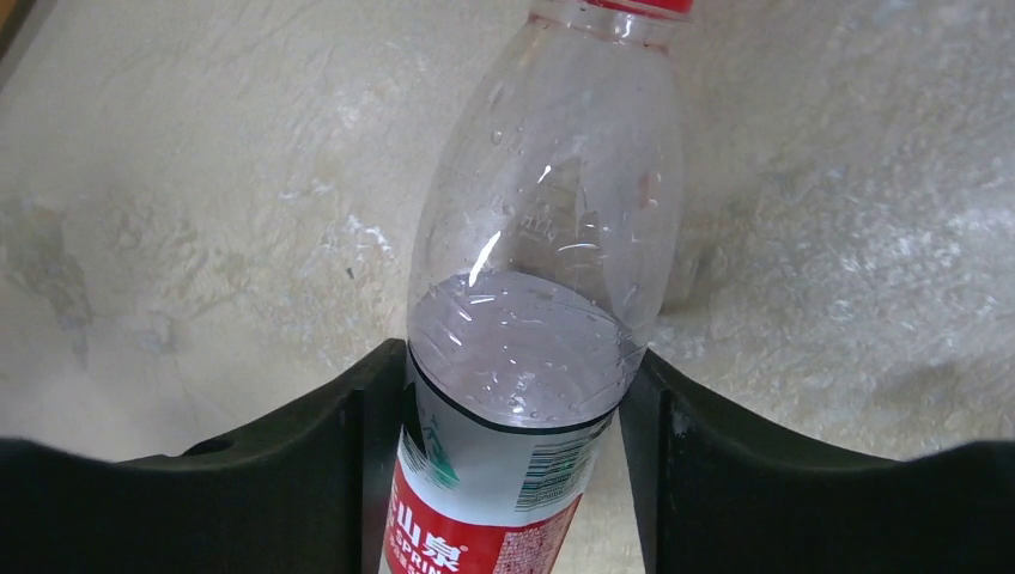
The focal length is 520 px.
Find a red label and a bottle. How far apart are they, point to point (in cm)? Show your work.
Red label: pixel (435, 544), depth ~ 13.5 cm
Bottle: pixel (544, 254), depth ~ 13.9 cm
Difference in the image plane ~ 8.2 cm
Depth difference = 13.9 - 13.5 = 0.4 cm
Total distance = sqrt(difference in the image plane**2 + depth difference**2) = sqrt(8.2**2 + 0.4**2) = 8.2 cm
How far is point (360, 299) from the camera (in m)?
0.203
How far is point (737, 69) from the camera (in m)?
0.123
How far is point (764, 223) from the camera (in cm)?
13.5
